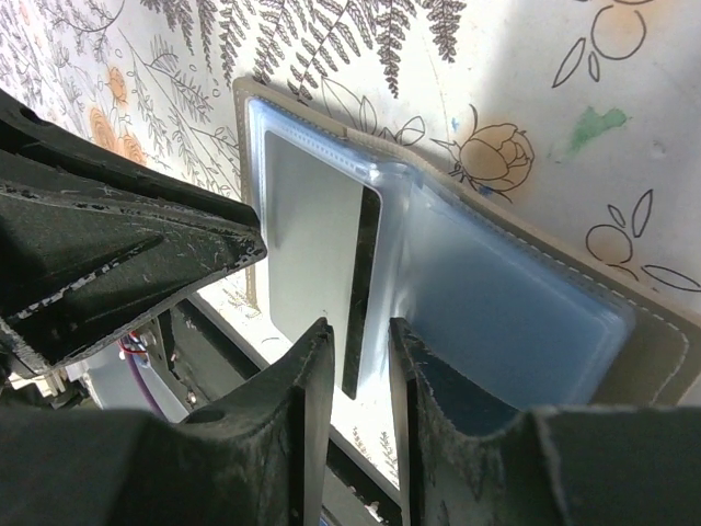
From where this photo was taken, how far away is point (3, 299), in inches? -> 5.5
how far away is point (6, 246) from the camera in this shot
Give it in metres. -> 0.140
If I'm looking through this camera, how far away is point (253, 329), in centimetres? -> 24.5
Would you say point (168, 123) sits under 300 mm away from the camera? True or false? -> True
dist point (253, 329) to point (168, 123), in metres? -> 0.108
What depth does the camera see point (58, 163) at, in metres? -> 0.146
